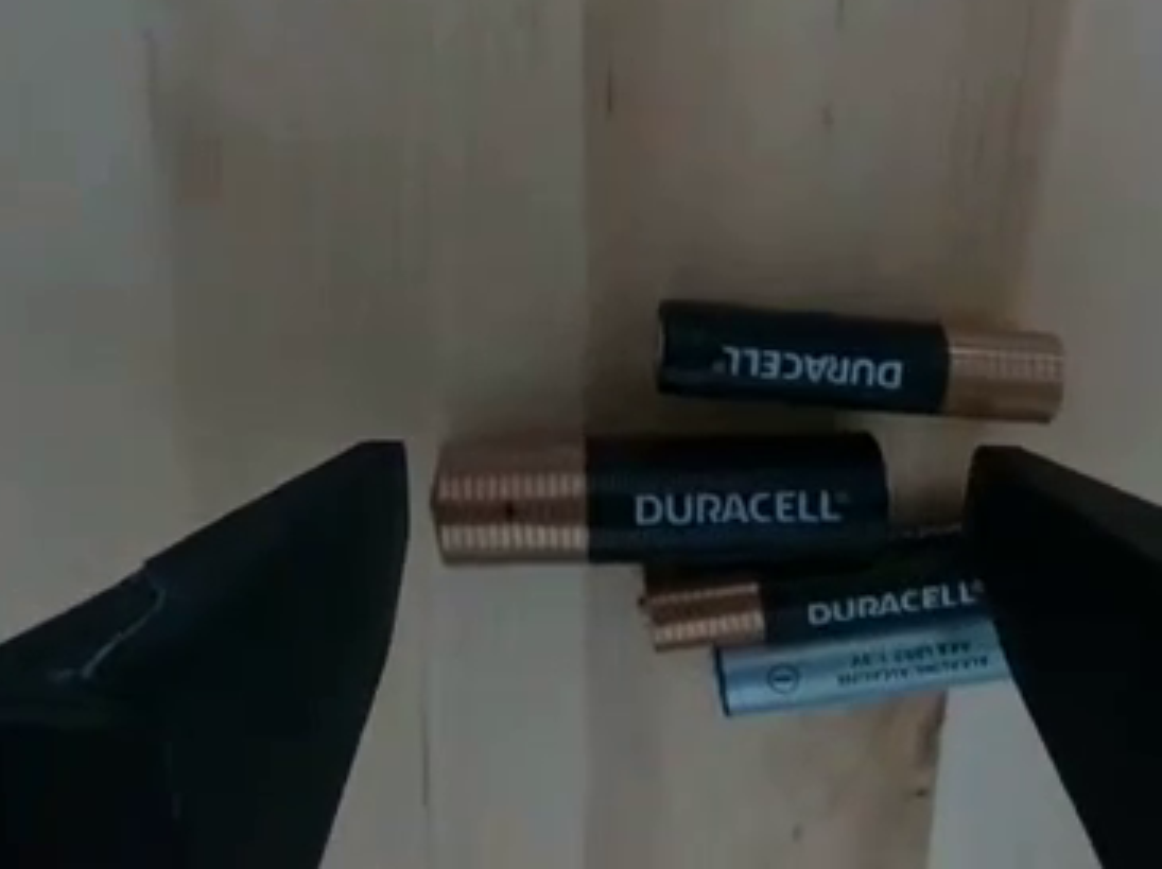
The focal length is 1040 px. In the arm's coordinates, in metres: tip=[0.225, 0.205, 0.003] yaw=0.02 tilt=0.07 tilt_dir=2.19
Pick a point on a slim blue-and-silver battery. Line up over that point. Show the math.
Slim blue-and-silver battery: pixel (845, 673)
Where the gripper would land: (688, 480)
Offset right in the image ≈ 0.019 m
Offset up in the image ≈ -0.023 m
Image right, in the arm's axes = (cos(yaw), sin(yaw)) = (cos(0.02), sin(0.02)) = (1.000, 0.020)
Image up, in the arm's axes = (-sin(yaw), cos(yaw)) = (-0.020, 1.000)
Move = offset right × image right + offset up × image up = 0.019 × (1.000, 0.020) + (-0.023) × (-0.020, 1.000) = (0.019, -0.023) m
Goal = tip + move = (0.225, 0.205) + (0.019, -0.023) = (0.244, 0.182) m
Length of the move = √(0.019² + (-0.023)²) = 0.030 m
Lined up already (within 0.02 m)? 0.030 ≥ 0.02, so no
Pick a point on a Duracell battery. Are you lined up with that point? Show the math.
Duracell battery: pixel (740, 354)
Where the gripper would land: (688, 480)
Offset right in the image ≈ 0.005 m
Offset up in the image ≈ 0.013 m
Image right, in the arm's axes = (cos(yaw), sin(yaw)) = (cos(0.02), sin(0.02)) = (1.000, 0.020)
Image up, in the arm's axes = (-sin(yaw), cos(yaw)) = (-0.020, 1.000)
Move = offset right × image right + offset up × image up = 0.005 × (1.000, 0.020) + 0.013 × (-0.020, 1.000) = (0.005, 0.013) m
Goal = tip + move = (0.225, 0.205) + (0.005, 0.013) = (0.230, 0.218) m
Length of the move = √(0.005² + 0.013²) = 0.014 m
Lined up (within 0.02 m)? 0.014 < 0.02, so yes
